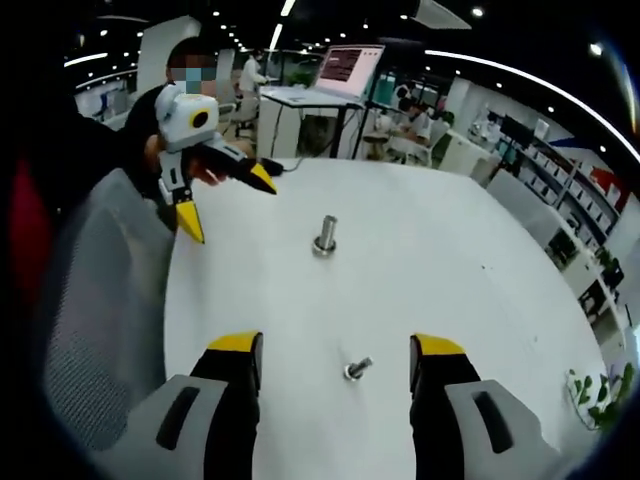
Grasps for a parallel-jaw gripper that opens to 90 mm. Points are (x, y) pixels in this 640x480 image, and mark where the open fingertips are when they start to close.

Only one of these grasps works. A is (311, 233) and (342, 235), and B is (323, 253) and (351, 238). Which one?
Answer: A

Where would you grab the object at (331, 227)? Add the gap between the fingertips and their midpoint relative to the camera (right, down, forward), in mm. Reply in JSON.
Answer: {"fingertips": [[308, 235], [344, 232]], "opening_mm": 57, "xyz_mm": [-1, -15, 310]}

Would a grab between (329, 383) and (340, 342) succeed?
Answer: No

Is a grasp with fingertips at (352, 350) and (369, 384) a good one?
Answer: Yes

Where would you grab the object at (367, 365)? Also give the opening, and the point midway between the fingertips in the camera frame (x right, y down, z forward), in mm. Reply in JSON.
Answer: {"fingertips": [[341, 353], [378, 380]], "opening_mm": 49, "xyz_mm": [32, 122, 185]}

